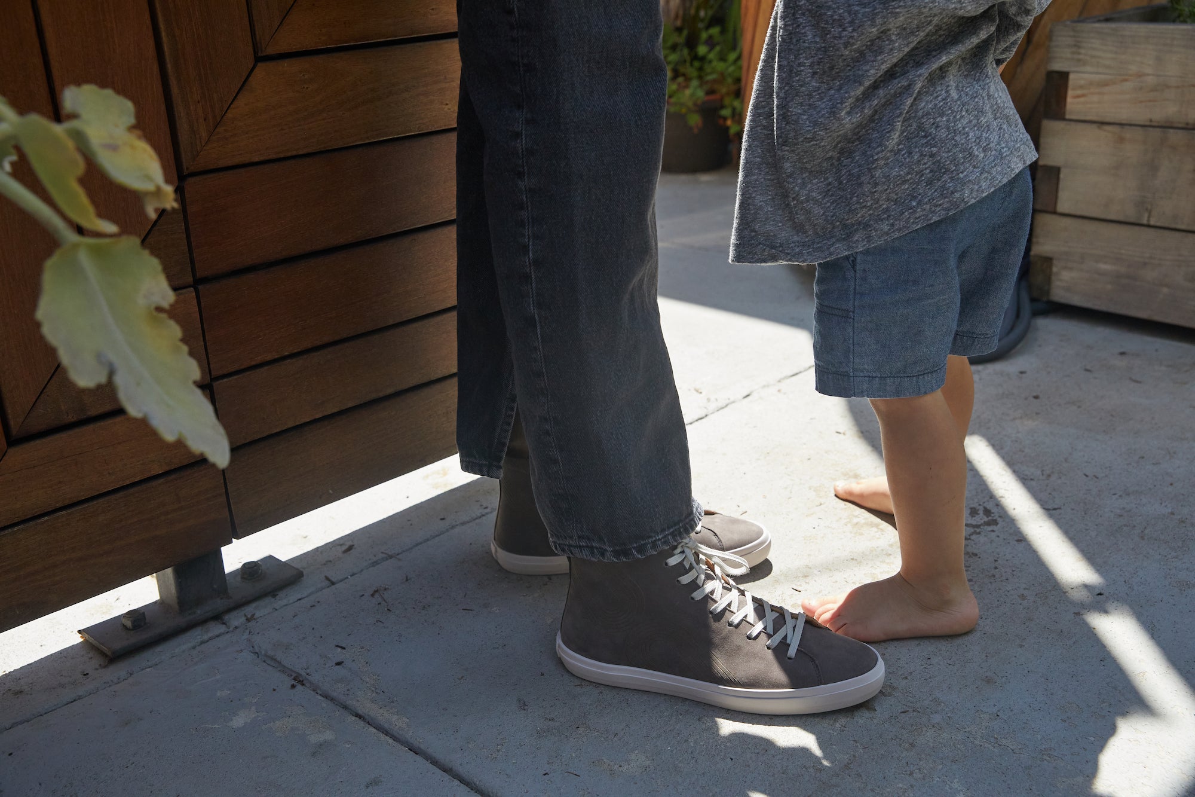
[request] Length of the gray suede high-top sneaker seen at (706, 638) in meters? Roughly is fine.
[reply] 0.3 m.
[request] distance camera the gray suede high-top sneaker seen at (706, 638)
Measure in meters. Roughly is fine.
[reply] 1.3 m.
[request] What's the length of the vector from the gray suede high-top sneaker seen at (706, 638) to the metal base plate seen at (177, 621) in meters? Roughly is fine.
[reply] 0.5 m.
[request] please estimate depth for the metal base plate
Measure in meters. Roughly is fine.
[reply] 1.5 m.
